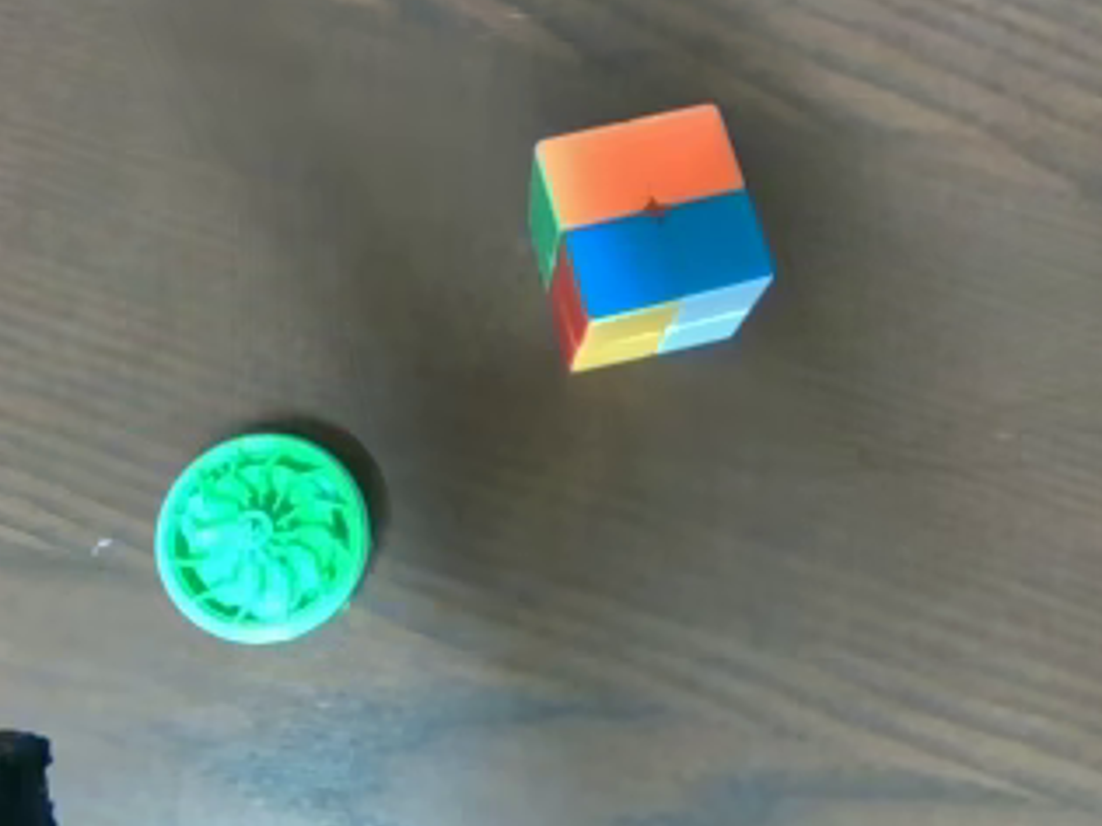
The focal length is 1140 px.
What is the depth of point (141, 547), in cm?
29.9
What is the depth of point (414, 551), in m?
0.31
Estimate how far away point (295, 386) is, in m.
0.31
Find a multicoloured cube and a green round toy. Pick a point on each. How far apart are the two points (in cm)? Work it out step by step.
Multicoloured cube: pixel (655, 264), depth: about 28.0 cm
Green round toy: pixel (267, 519), depth: about 28.0 cm
Gap in the image plane: about 11.4 cm
Depth gap = 28.0 - 28.0 = 0.0 cm
Distance = sqrt(gap in the image plane^2 + depth gap^2) = sqrt(11.4^2 + 0.0^2) = 11.4 cm
